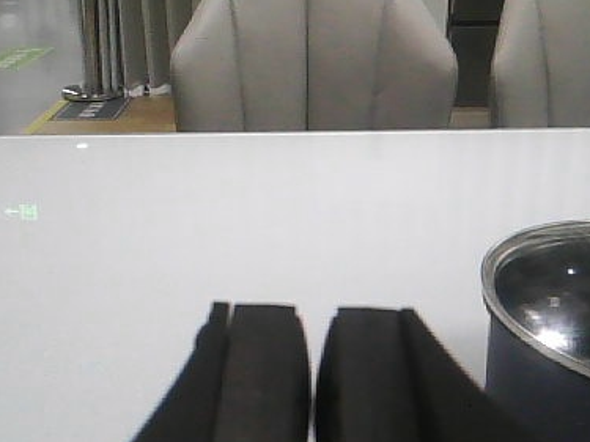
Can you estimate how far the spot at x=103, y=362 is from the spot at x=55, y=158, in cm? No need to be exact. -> Just about 42cm.
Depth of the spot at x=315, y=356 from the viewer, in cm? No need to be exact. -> About 48cm.
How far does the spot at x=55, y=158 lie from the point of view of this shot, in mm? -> The depth is 845mm.
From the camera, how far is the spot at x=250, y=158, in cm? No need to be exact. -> I'd say 85cm.
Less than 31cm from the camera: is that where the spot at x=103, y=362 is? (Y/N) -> N
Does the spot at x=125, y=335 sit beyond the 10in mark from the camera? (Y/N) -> Y
